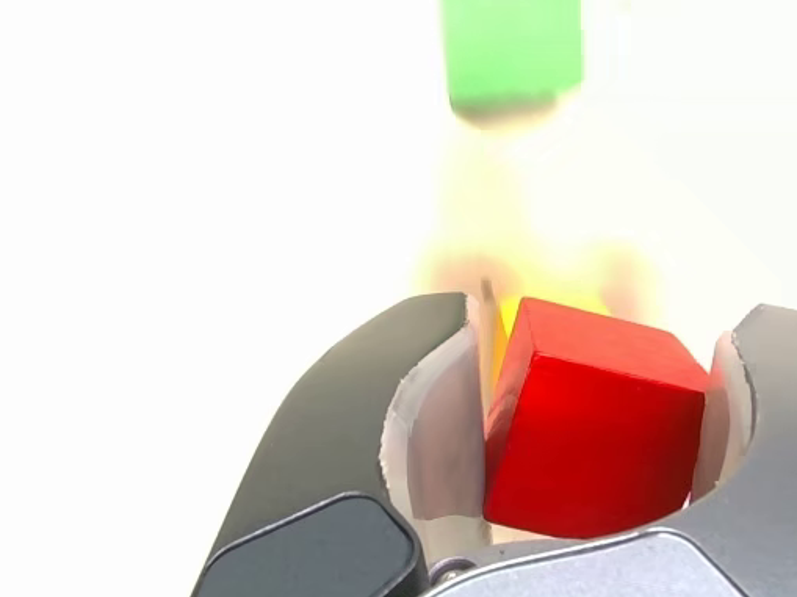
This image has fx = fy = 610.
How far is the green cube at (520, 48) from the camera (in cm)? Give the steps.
Real size ≈ 3.9 cm
Endpoints: (444, 51), (582, 46)
Size in pixels = √((582 − 444)² + (51 − 46)²) = 138 px
Distance from the camera = focal length × real size / size in pixels = 610 × 3.9 / 138 = 17.2 cm
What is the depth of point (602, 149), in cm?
22.1
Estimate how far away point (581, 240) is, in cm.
23.3
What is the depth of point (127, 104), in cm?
20.8
